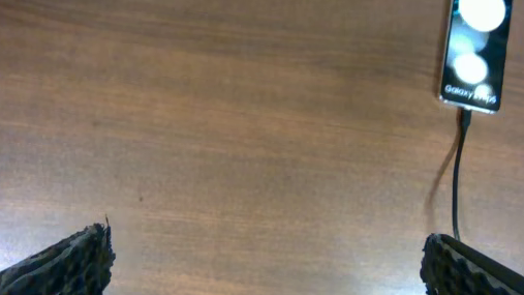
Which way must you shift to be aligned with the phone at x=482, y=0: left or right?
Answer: right
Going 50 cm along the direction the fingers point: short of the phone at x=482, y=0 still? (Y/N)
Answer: N
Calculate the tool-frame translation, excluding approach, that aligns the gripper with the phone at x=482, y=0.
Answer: 24.1 cm to the right and 3.8 cm up
